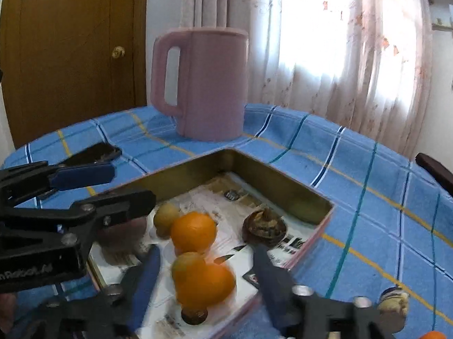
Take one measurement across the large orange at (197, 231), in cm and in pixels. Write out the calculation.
Physical size ≈ 3.8 cm
Edge pixels: (170, 232), (216, 231)
Size in the image = √((216 - 170)² + (232 - 231)²) = 46 px
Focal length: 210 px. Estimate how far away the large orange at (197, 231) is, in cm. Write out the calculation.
Distance from the camera = focal length × physical size / size in the image = 210 × 3.8 / 46 = 17.3 cm
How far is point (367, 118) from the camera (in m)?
1.141
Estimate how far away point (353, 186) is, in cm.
27.6
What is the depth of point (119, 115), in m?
0.414
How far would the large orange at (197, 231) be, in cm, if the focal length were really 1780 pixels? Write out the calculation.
Distance from the camera = focal length × physical size / size in the image = 1780 × 3.8 / 46 = 147.0 cm
